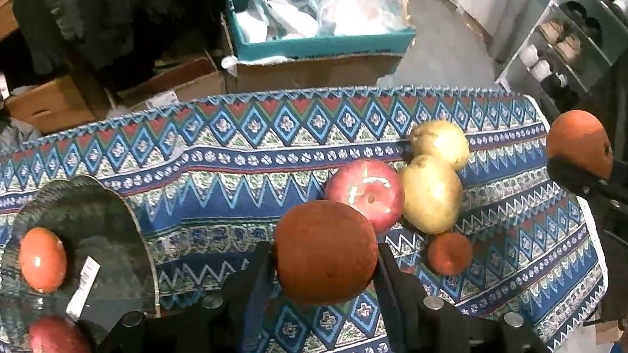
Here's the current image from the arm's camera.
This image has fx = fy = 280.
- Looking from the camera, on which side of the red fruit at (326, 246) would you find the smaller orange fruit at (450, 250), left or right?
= right
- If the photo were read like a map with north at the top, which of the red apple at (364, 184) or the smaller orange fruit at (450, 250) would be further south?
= the smaller orange fruit
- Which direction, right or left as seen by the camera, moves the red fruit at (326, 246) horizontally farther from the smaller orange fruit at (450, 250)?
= left
